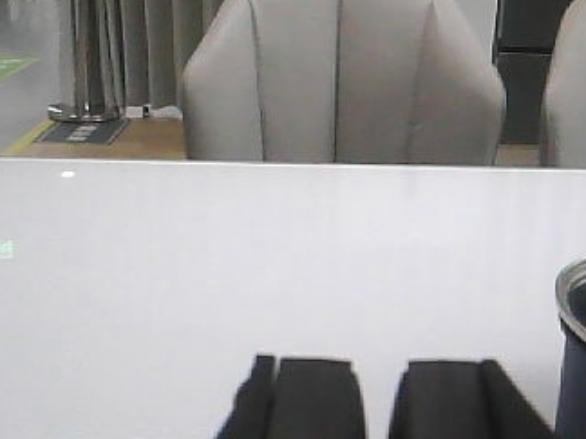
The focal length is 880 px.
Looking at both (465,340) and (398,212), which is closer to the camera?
(465,340)

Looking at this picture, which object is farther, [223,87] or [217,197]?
[223,87]

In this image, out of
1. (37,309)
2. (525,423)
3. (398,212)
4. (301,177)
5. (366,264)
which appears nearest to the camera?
(525,423)

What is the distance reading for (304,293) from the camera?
2.068ft

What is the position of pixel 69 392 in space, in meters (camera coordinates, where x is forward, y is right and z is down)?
(0.507, -0.122, 0.096)

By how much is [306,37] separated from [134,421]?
983 millimetres

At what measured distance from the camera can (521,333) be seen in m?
0.575

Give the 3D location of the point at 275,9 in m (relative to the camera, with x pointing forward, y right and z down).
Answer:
(1.363, -0.026, -0.321)

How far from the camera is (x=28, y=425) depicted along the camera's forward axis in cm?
47.8

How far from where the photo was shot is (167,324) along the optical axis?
0.585 metres

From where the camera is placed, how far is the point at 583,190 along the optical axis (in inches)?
33.87

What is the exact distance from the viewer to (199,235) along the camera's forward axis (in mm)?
737

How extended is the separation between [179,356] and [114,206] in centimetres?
28.4

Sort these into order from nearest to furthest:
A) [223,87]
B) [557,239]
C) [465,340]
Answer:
1. [465,340]
2. [557,239]
3. [223,87]

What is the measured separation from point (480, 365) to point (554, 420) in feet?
1.318

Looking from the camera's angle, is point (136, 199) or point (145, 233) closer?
point (145, 233)

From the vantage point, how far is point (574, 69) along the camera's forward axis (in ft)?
4.226

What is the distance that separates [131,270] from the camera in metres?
0.669

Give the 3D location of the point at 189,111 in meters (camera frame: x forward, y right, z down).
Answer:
(1.300, -0.149, -0.157)

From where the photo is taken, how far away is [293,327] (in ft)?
1.912

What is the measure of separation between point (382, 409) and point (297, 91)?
3.075ft

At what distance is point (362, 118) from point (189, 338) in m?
0.872

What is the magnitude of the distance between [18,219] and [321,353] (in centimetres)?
33.4
